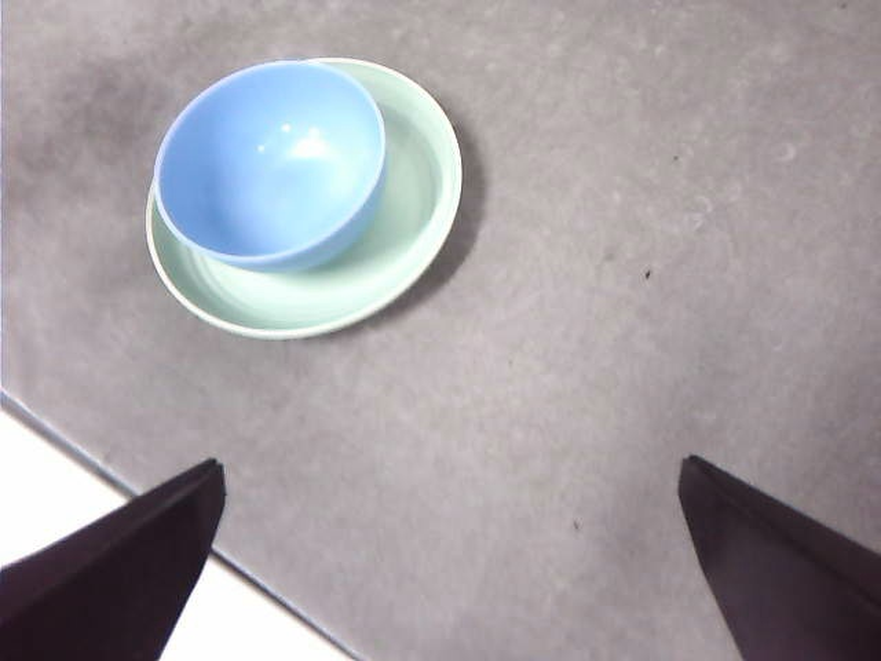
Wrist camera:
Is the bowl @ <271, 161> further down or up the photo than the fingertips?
Up
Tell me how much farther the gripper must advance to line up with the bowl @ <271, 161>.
~31.0 centimetres
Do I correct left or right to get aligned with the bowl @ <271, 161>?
Left
